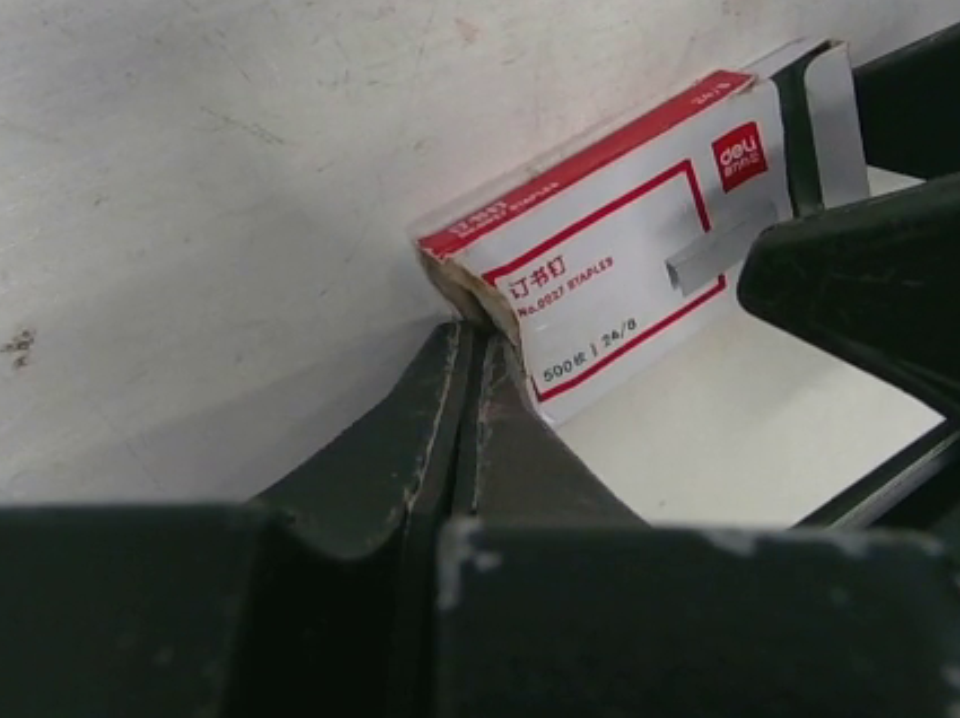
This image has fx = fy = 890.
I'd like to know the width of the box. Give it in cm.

3.8 cm.

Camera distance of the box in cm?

14.7 cm.

